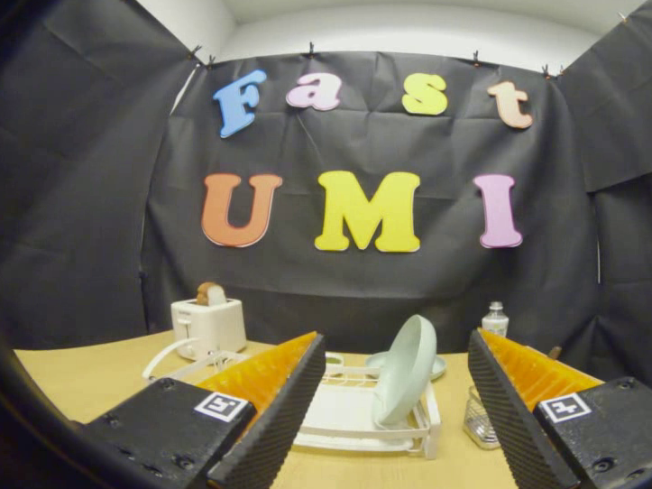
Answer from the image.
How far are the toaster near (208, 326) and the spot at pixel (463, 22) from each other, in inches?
I get 84.4 in.
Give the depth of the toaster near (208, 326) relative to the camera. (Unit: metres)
It's roughly 0.604 m from the lens.
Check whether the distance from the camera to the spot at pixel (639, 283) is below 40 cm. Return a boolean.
false
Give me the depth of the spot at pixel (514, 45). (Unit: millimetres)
1027 mm.
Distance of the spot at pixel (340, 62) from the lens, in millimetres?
About 1073 mm from the camera.
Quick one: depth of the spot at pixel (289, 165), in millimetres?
About 1031 mm from the camera.
